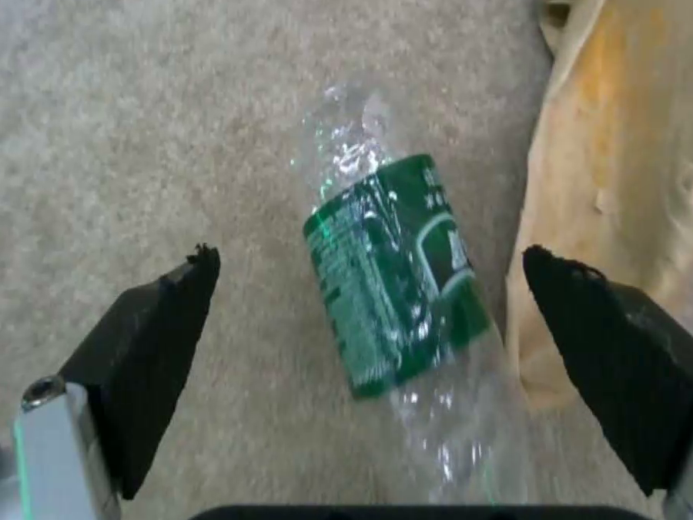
I'd like to know the distance between the spot at (667, 109) and the spot at (56, 434). I need it in m.

0.212

I'd like to know the distance between the spot at (277, 421) and the spot at (216, 400). I need it in m.

0.030

I'd like to know the distance between the spot at (376, 12) and the spot at (302, 255). I need it in m.

0.120

How do the spot at (56, 434) and the spot at (277, 421) compare, which is closer to the camera?

spot at (56, 434)

Please verify whether the lens is less than 0.3 meters from the spot at (393, 272).

yes

distance from camera to the spot at (376, 12)? I need it in m.

0.222

Depth to the spot at (216, 400), please. I need it in m.

0.177

